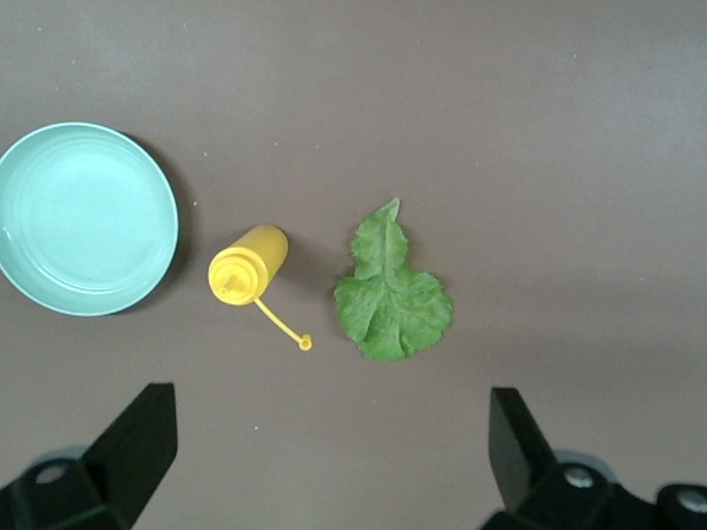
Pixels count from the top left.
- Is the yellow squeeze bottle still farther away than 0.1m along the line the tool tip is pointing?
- yes
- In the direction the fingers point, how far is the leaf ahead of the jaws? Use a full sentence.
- Ignoring sideways offset, the leaf is ahead of the fingertips along the approach axis by 0.388m.
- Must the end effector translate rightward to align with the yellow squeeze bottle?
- no
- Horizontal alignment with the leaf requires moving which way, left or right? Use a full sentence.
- Relative to the end effector, the leaf falls on the right.
